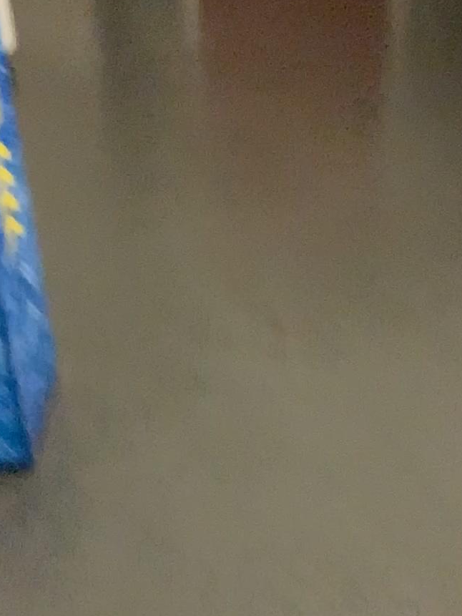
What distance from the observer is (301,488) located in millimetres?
2078

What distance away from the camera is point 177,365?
2.46m

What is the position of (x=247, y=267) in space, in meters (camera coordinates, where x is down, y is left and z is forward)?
(-0.10, -0.04, 2.82)

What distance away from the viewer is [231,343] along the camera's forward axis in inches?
99.4

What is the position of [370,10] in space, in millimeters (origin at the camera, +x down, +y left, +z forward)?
(-1193, -561, 4658)

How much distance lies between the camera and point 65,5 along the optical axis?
15.8 ft

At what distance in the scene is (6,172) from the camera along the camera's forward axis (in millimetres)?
1922

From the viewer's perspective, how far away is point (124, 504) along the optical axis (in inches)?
81.3

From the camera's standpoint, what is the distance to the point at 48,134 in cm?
364

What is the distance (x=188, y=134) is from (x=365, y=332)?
128cm

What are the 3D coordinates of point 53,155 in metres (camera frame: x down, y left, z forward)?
(-0.46, 0.54, 3.48)

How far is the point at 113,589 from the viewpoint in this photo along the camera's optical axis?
188 cm

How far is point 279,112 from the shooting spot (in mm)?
3692
